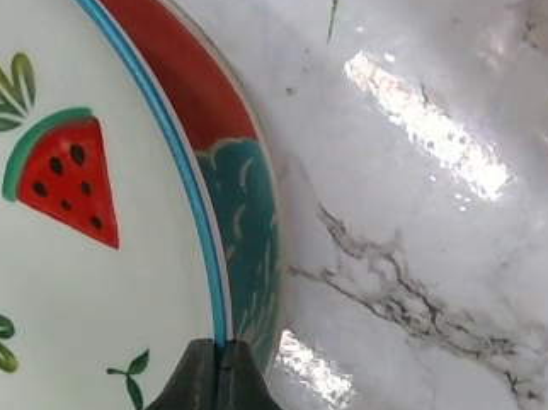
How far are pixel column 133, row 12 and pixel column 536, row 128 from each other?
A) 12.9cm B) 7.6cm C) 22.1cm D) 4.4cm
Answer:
A
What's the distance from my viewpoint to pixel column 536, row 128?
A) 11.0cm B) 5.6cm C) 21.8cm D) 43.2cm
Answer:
C
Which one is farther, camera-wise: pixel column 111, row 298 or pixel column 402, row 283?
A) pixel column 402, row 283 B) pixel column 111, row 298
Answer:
A
